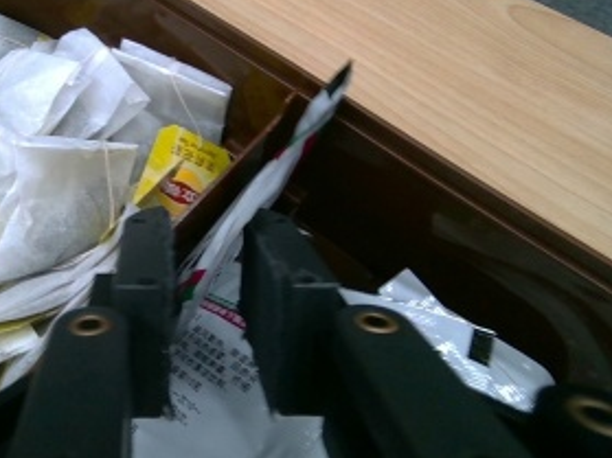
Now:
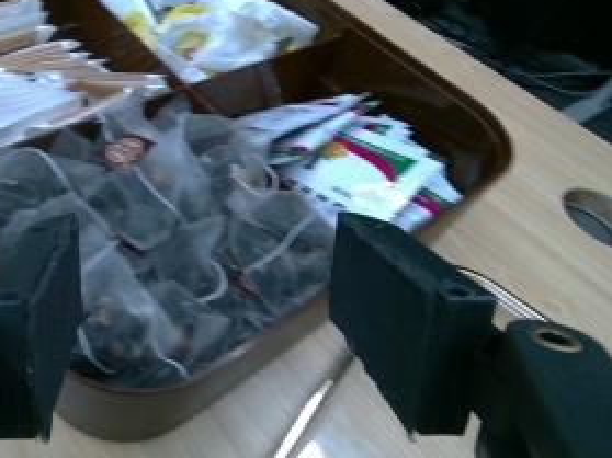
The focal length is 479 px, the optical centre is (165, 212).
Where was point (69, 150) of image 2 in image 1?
out of view
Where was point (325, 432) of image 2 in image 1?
out of view
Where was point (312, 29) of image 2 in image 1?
[221, 95]
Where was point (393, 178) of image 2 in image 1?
out of view
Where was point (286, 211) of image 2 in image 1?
out of view
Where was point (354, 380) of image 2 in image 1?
out of view
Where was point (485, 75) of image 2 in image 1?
[534, 22]
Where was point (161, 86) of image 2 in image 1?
out of view
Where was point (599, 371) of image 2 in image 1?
on the gripper
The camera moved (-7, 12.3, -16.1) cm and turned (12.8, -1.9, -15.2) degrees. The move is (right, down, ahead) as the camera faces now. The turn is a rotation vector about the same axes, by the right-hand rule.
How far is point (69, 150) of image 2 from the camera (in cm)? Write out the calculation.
Match in image 1: out of view, so can't triangulate
Depth ≈ 21.4 cm
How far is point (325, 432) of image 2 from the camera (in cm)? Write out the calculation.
Match in image 1: out of view, so can't triangulate
Depth ≈ 20.0 cm
